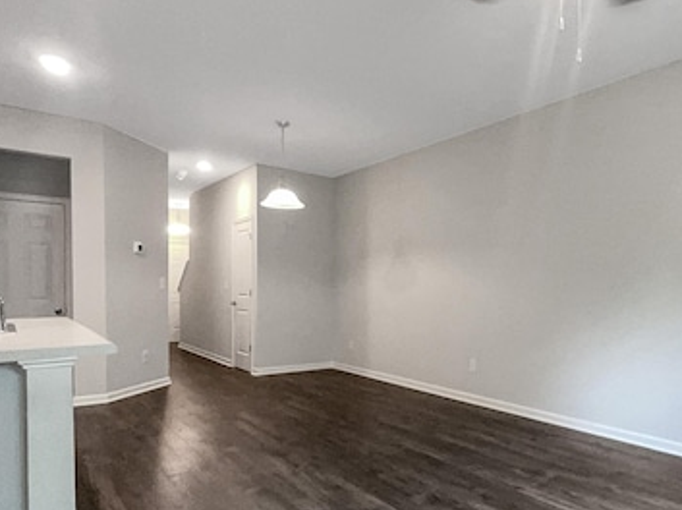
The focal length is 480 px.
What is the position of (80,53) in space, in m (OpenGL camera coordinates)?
(-1.62, 1.27, -3.97)

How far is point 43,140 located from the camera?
5275 millimetres

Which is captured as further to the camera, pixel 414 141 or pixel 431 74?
pixel 414 141

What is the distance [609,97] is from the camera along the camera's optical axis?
11.7 feet

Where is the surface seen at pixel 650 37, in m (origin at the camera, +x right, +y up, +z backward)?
(1.96, 1.36, -2.89)

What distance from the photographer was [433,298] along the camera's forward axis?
5216 mm

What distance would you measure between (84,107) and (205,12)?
2.28m

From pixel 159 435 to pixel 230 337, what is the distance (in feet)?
11.4

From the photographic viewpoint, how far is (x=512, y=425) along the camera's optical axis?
3.68 m

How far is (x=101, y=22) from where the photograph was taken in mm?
3513

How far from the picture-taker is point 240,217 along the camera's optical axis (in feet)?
23.5

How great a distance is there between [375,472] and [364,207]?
164 inches

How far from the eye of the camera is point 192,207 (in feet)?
29.8

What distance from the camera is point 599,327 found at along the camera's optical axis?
3.38 m

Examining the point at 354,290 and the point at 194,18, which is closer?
the point at 194,18

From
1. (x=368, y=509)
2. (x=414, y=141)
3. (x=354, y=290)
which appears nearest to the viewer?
(x=368, y=509)

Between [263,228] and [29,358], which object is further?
[263,228]

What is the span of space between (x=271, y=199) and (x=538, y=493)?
3.49 meters

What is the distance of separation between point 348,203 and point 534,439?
14.2 feet

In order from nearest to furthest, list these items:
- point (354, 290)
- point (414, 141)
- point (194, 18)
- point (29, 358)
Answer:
point (29, 358)
point (194, 18)
point (414, 141)
point (354, 290)

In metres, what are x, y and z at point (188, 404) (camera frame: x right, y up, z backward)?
(-1.39, -1.49, -4.89)

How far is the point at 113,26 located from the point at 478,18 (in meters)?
2.20

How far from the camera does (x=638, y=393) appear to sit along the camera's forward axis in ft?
9.95
